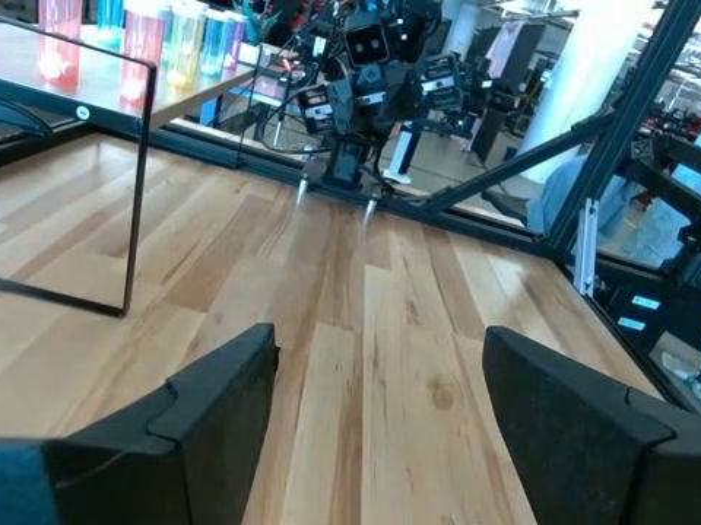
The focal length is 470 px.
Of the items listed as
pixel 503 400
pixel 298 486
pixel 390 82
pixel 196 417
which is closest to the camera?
pixel 196 417

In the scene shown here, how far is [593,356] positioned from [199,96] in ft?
1.552

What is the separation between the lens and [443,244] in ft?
2.253

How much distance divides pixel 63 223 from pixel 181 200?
14.4 centimetres

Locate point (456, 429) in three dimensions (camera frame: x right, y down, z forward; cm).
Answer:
(7.8, 12.3, 34.6)

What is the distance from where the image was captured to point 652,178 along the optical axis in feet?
2.284

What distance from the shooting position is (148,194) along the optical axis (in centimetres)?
54.7

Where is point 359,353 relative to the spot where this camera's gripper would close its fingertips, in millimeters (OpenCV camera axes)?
(-1, 56, 284)

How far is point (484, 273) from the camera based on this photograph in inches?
24.73

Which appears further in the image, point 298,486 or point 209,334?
point 209,334

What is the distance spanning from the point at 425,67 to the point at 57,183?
0.430m

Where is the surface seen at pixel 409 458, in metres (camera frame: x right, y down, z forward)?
(0.039, 0.129, 0.309)

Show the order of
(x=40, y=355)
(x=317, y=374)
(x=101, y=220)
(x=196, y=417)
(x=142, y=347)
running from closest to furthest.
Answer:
(x=196, y=417) < (x=40, y=355) < (x=142, y=347) < (x=317, y=374) < (x=101, y=220)

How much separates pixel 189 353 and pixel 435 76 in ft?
1.344

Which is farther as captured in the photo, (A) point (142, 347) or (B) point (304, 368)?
(B) point (304, 368)

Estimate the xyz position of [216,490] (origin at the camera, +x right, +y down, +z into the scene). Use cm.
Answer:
(-1.9, 3.3, 6.8)

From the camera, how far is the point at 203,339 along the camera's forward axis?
353 millimetres

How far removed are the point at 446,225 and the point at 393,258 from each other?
194 mm

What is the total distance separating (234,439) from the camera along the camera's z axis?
75 mm

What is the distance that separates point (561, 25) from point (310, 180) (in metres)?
4.452

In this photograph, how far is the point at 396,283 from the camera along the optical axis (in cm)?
52.6

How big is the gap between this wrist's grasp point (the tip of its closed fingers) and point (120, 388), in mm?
242

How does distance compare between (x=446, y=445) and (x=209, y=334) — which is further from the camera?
(x=209, y=334)

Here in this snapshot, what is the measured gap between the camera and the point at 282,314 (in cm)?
41.0

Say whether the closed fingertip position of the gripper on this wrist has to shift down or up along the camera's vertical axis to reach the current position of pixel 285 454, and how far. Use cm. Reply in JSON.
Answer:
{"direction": "down", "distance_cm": 9.6}

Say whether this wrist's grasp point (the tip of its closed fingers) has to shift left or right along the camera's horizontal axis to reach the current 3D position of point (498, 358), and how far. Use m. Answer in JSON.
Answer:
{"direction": "right", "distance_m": 0.022}

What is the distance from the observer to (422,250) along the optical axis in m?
0.640
